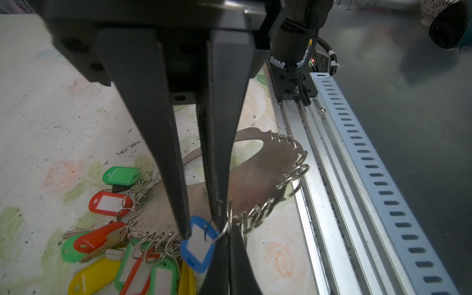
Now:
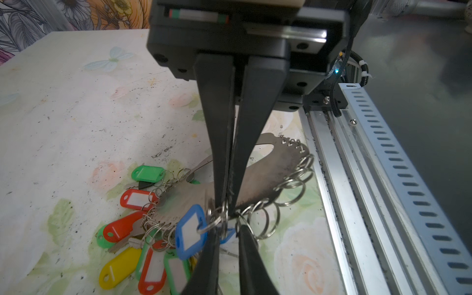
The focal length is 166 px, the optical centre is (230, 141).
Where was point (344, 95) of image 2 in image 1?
[314, 84]
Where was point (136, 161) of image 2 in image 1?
[98, 159]
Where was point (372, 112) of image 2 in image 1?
[340, 100]
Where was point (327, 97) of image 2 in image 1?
[297, 86]
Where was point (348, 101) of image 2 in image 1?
[318, 90]
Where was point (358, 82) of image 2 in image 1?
[327, 72]
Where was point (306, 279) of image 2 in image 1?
[276, 265]
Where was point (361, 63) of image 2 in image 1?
[330, 52]
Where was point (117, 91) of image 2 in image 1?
[76, 83]
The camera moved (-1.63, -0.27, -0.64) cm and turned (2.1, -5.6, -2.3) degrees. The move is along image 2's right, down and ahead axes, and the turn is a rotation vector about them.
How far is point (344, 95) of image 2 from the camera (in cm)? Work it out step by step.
Same point in image 1: (314, 84)
Lens distortion: small
Without the rotation = (314, 84) rotated by (-2.1, 5.6, 2.3) degrees = (337, 92)
Disparity in x = 337 - 344 = -7 px, too small to triangulate
Depth by eye ≈ 28.8 cm
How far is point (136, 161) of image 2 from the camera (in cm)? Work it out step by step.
Same point in image 1: (98, 159)
Lens distortion: small
Without the rotation = (98, 159) rotated by (-2.1, 5.6, 2.3) degrees = (122, 159)
Disparity in x = 122 - 136 = -14 px
Pixels from centre = 122 - 230 = -108 px
Depth = (focal length × move right - pixels from centre × move ahead) / disparity = (166 × (-1.63) - (-108) × (-0.64)) / (-14) = (-270.58 - 69.12) / (-14) = -339.7 / (-14) = 24.3 cm
